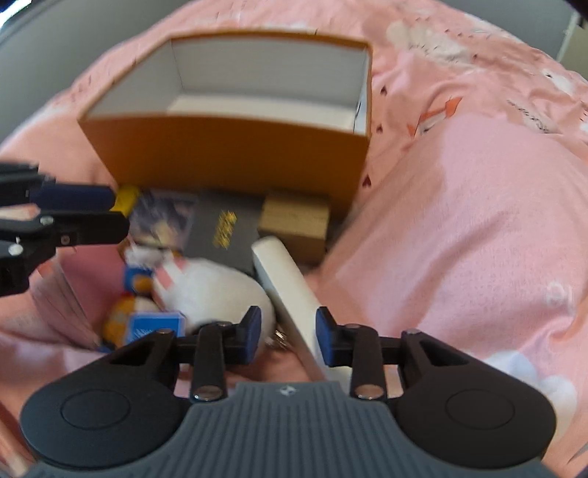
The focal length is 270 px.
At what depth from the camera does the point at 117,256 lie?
0.239m

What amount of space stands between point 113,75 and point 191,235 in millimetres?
521

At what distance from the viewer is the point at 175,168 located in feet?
0.844

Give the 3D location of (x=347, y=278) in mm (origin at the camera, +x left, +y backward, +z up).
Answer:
(-48, -229, -26)

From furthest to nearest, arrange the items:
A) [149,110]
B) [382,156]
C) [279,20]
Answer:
1. [279,20]
2. [149,110]
3. [382,156]

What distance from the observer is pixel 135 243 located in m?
0.270

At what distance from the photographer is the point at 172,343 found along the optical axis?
0.080 meters

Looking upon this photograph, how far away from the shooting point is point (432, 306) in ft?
0.554

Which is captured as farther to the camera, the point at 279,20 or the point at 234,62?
the point at 279,20

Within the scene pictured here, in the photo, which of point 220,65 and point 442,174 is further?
point 220,65

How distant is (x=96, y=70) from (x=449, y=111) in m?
0.790

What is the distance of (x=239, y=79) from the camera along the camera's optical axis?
36.3 cm

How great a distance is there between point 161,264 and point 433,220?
22.5 cm

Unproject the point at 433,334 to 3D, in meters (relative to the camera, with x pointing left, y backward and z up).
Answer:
(-0.097, -0.162, -0.059)

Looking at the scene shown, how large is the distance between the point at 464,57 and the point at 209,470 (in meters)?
0.704

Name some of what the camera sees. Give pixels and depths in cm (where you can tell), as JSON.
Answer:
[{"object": "small brown carton", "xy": [294, 217], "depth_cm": 23.8}, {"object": "picture card", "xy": [162, 217], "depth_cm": 27.8}, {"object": "blue card", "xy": [154, 323]}, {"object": "orange box", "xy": [227, 154], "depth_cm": 22.8}, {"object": "long white box", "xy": [282, 272], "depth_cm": 21.7}]

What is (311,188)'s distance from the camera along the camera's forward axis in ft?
0.801

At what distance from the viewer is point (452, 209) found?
6.75 inches
